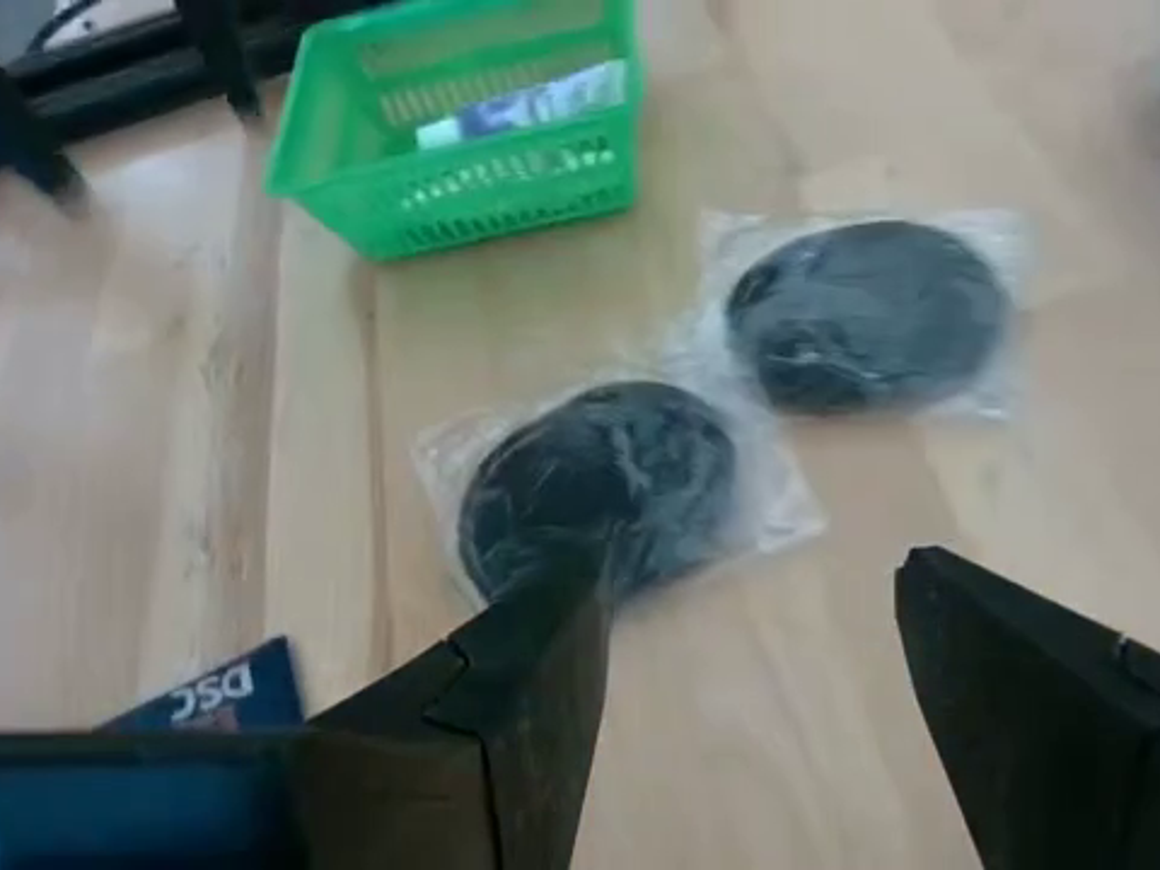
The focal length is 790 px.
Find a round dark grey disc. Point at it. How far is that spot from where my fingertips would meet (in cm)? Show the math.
Where the fingertips would meet: pixel (752, 576), depth ≈ 10.9 cm
Round dark grey disc: pixel (868, 312), depth ≈ 27.5 cm
Ahead = object depth - fingertip depth = 27.5 - 10.9 = 16.6 cm
Right of the fingertips ≈ 5.7 cm
Down from the fingertips ≈ -6.4 cm
Distance = √(ahead² + right² + down²) = √(16.6² + 5.7² + (-6.4)²) = 18.7 cm
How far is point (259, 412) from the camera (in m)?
0.319
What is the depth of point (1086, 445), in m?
0.246
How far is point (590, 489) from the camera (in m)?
0.260
